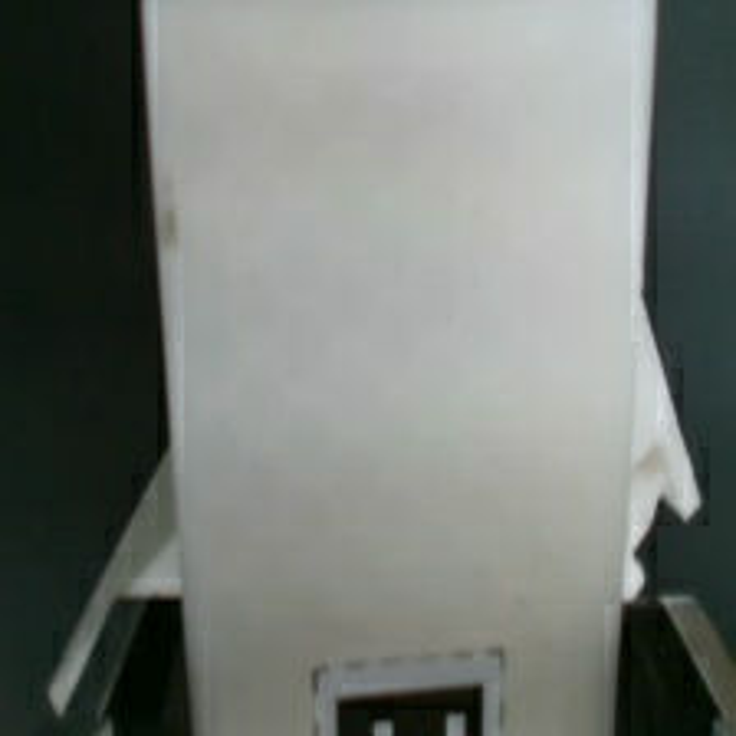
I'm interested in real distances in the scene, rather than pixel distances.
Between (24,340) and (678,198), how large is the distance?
291 millimetres

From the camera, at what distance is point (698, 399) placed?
247 mm

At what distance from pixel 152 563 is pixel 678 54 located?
268 mm

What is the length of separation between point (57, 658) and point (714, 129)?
33.1 cm

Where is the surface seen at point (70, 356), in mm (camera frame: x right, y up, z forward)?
(-131, 1, 225)

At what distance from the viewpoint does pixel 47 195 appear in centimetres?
21.7

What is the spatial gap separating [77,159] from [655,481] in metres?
0.271

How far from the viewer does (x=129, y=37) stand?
21.2 cm

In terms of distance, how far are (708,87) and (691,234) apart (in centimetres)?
3.7

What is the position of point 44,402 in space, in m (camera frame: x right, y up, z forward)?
(-0.143, -0.010, 0.227)

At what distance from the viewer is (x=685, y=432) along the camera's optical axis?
0.814 ft

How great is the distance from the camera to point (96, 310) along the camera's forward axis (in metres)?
0.224

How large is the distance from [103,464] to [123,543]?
0.073 ft

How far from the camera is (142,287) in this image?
0.736 ft

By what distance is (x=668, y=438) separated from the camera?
0.247 metres

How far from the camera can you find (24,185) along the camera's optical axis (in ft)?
0.707

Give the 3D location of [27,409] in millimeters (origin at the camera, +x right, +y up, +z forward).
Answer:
(-150, -11, 227)

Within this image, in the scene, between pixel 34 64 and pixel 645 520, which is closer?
pixel 34 64

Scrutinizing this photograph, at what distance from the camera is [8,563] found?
0.235 metres
